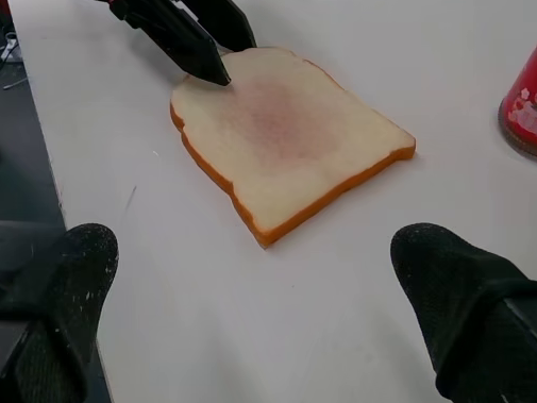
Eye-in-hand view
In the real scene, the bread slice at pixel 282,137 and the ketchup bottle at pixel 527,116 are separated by 13.2 cm, point to point.
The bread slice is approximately 10.0 cm in width.
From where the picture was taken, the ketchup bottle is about 22.5 cm away.
